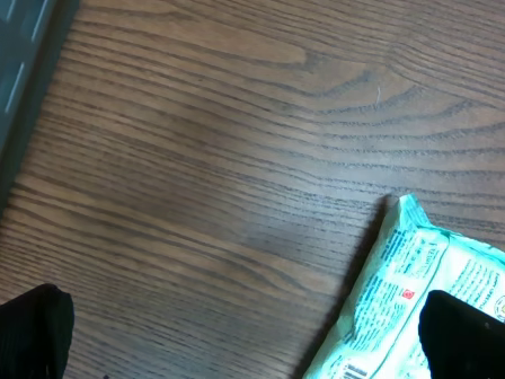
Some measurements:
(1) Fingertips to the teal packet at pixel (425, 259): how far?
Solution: roughly 126 mm
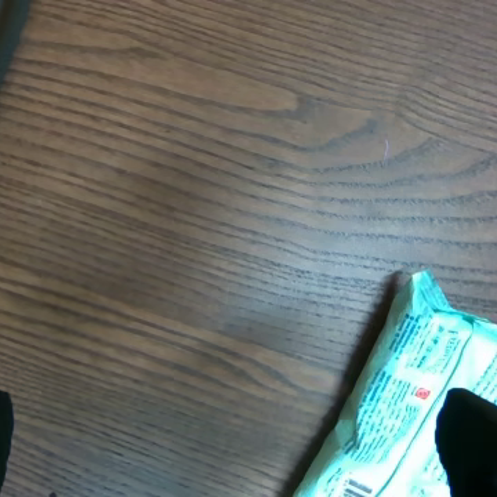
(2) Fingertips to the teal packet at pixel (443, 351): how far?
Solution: roughly 126 mm
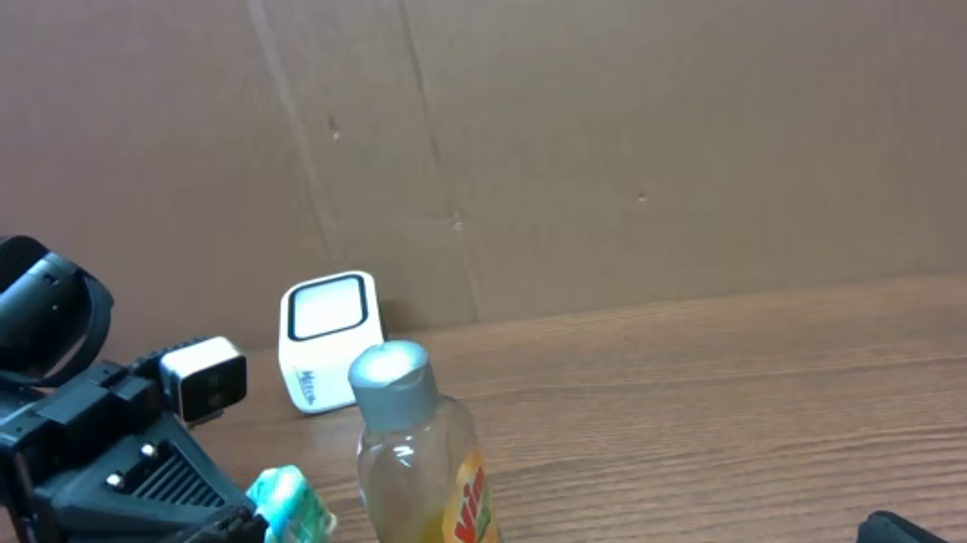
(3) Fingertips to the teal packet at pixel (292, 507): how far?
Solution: roughly 275 mm
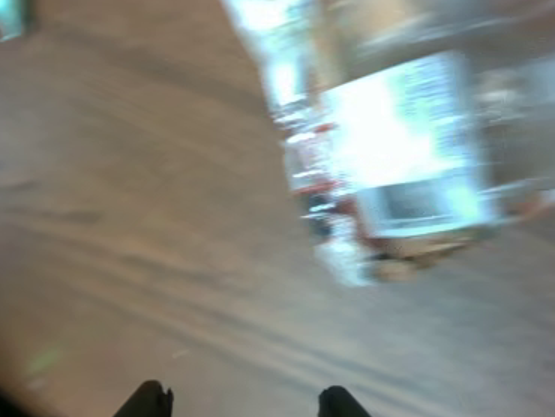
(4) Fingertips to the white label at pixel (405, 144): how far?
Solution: roughly 82 mm
